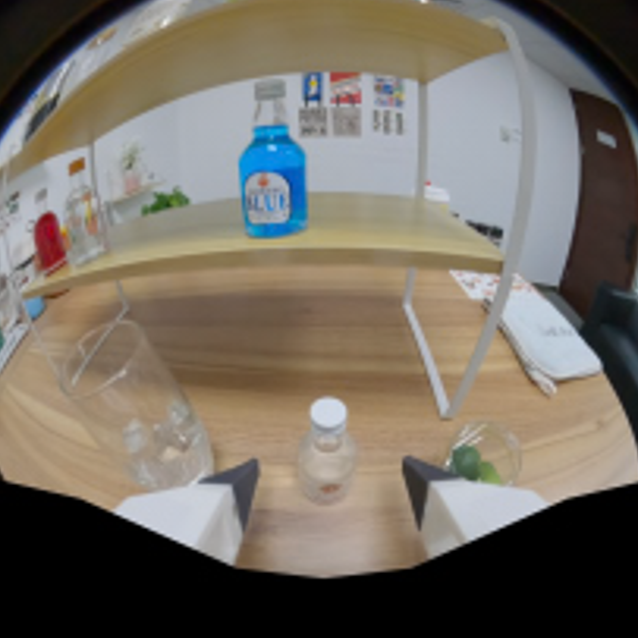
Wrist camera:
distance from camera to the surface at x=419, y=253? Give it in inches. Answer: 5.5
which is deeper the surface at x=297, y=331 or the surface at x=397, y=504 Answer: surface at x=297, y=331
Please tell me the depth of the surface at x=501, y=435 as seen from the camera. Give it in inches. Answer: 6.2
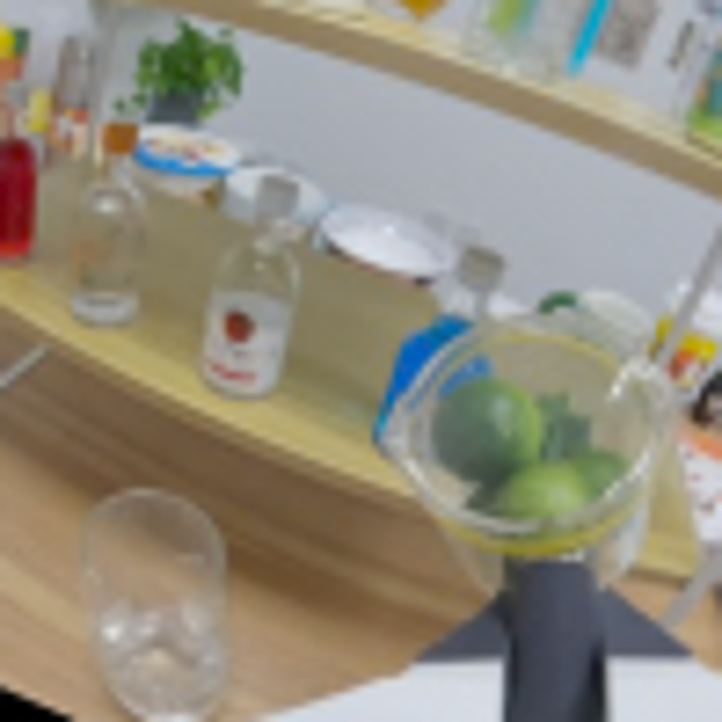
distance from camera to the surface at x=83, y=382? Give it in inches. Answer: 19.7
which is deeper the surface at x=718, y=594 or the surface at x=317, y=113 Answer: surface at x=317, y=113
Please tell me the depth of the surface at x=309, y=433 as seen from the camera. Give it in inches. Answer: 11.2
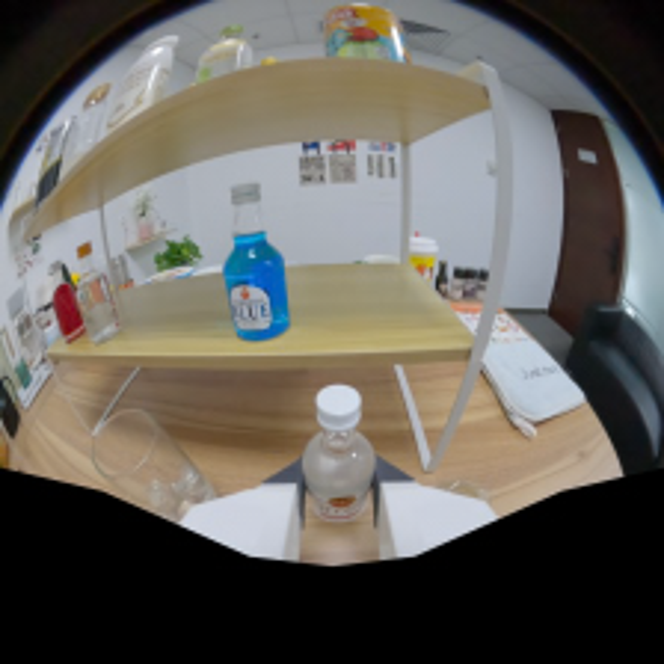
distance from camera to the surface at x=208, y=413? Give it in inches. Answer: 12.3
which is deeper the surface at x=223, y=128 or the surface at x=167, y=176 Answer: surface at x=167, y=176
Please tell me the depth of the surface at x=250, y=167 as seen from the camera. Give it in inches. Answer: 61.6
